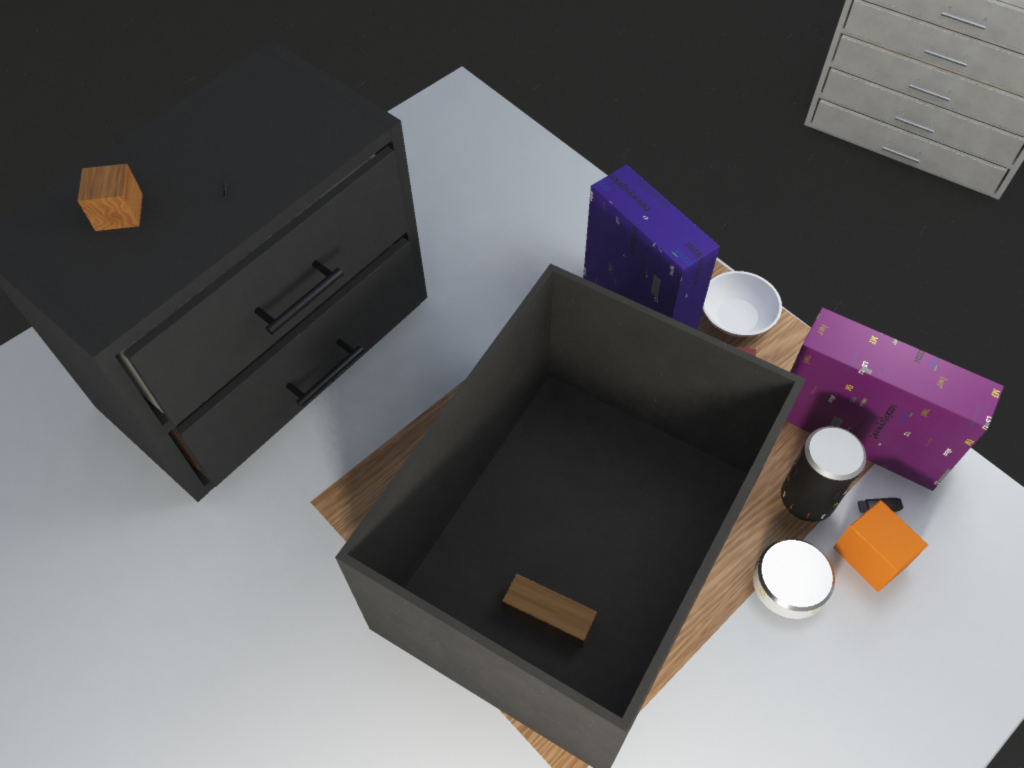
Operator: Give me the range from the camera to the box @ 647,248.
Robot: 107.5 centimetres
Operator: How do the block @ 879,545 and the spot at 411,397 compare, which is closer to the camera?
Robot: the block @ 879,545
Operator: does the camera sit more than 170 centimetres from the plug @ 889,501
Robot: no
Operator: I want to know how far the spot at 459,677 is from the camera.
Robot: 97.2 centimetres
